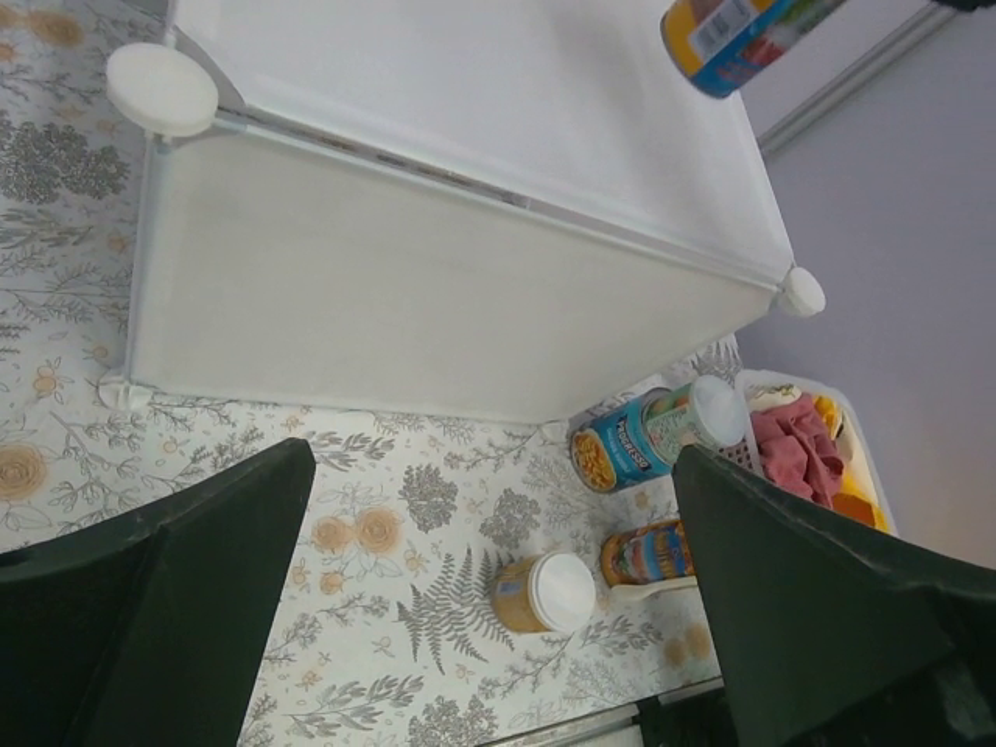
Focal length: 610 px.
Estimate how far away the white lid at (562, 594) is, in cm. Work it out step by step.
True span ≈ 6.3 cm
Endpoints: (562, 553), (562, 632)
Span in pixels = 632 − 553 = 79 px
Distance = focal length × true span ÷ span in pixels = 610 × 6.3 ÷ 79 = 48.6 cm
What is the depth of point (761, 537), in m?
0.103
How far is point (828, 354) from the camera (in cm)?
87.8
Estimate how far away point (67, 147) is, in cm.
49.9
